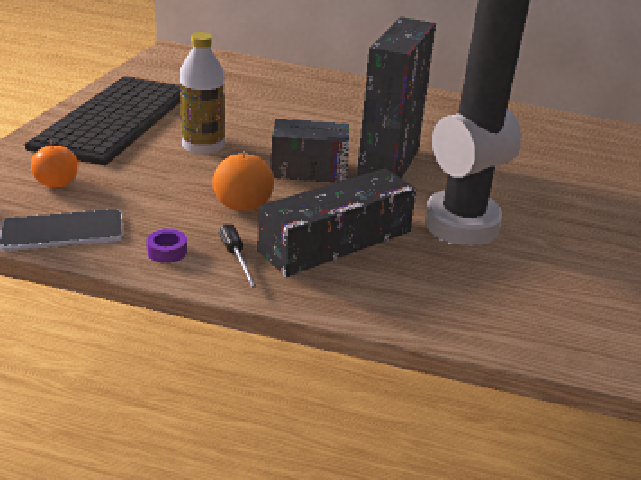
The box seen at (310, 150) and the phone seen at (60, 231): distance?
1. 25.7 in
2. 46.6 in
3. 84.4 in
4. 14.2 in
4.
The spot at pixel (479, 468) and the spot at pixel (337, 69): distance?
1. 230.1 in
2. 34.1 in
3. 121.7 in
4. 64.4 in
2.
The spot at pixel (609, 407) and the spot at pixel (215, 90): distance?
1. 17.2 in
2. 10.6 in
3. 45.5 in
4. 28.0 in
4.
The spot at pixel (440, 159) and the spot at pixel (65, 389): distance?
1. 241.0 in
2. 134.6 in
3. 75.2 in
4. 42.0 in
4.
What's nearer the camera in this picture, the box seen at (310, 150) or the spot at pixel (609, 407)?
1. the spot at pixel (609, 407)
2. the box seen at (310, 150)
1.
